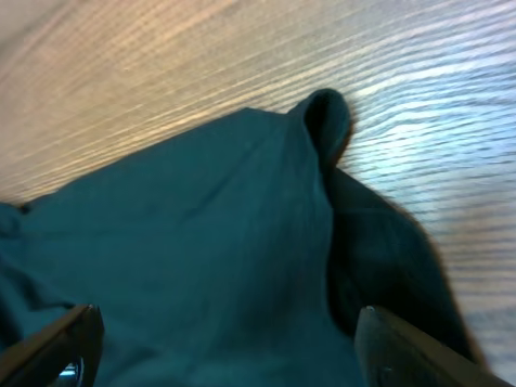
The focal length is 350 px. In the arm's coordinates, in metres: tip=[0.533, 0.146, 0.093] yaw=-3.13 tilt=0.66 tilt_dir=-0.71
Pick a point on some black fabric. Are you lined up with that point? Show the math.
Black fabric: pixel (218, 236)
Spot straight below the gripper: (322, 264)
Offset right in the image ≈ -0.066 m
Offset up in the image ≈ 0.008 m
Image right, in the arm's axes = (cos(yaw), sin(yaw)) = (cos(-3.13), sin(-3.13)) = (-1.000, -0.012)
Image up, in the arm's axes = (-sin(yaw), cos(yaw)) = (0.012, -1.000)
Move = offset right × image right + offset up × image up = -0.066 × (-1.000, -0.012) + 0.008 × (0.012, -1.000) = (0.066, -0.007) m
Target = tip + move = (0.533, 0.146) + (0.066, -0.007) = (0.599, 0.139) m
Length of the move = √(0.066² + (-0.007)²) = 0.066 m
Lined up (within 0.02 m)? 0.066 ≥ 0.02, so no
